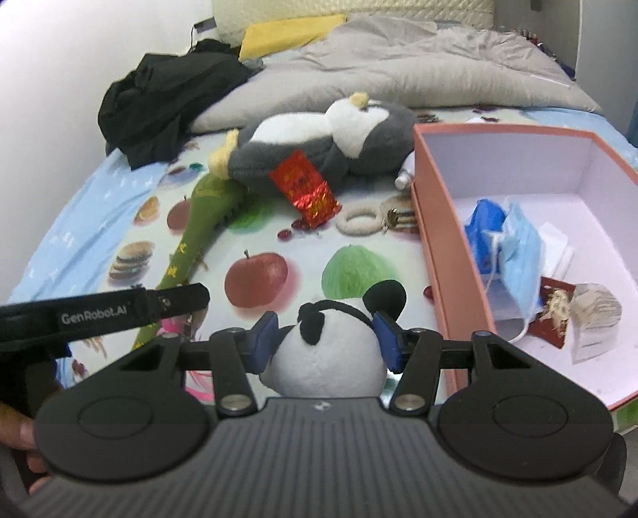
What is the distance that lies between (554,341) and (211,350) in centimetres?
30.7

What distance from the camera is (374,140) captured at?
0.382 metres

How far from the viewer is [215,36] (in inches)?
62.32

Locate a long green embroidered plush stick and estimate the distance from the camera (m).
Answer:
(199, 222), 0.398 m

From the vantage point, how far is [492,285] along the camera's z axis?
0.741 ft

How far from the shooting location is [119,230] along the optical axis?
1.606 feet

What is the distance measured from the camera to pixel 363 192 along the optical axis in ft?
1.443

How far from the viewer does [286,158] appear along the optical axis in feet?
1.255

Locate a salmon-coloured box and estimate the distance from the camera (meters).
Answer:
(438, 246), 0.270 meters

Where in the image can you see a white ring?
(359,218)

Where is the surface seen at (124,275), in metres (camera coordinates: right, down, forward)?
(-0.325, 0.047, 0.401)

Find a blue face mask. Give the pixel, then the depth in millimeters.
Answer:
(518, 246), 250 millimeters

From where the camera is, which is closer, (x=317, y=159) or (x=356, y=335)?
(x=356, y=335)

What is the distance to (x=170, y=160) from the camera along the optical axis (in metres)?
0.639

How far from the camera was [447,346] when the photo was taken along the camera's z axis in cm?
8.7

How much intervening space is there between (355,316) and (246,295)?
9.32 inches

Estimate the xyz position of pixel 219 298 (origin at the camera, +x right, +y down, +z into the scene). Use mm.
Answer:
(-129, 64, 347)

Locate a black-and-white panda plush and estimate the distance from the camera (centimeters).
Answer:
(327, 362), 11.6 centimeters

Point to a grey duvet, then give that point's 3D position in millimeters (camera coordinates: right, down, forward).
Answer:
(398, 68), at (174, -416, 585)

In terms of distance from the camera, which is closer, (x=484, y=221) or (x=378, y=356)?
(x=378, y=356)

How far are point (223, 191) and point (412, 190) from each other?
0.274 metres

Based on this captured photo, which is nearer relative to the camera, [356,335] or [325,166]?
[356,335]

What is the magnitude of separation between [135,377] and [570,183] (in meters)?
0.541
